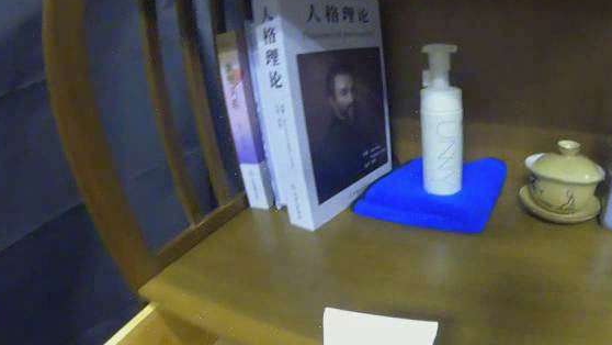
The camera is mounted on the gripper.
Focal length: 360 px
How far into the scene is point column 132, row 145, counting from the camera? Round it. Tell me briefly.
I'd say 0.33m.

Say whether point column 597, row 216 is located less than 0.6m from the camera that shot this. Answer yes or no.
Yes.

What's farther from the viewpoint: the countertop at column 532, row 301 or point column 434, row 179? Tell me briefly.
It would be point column 434, row 179.

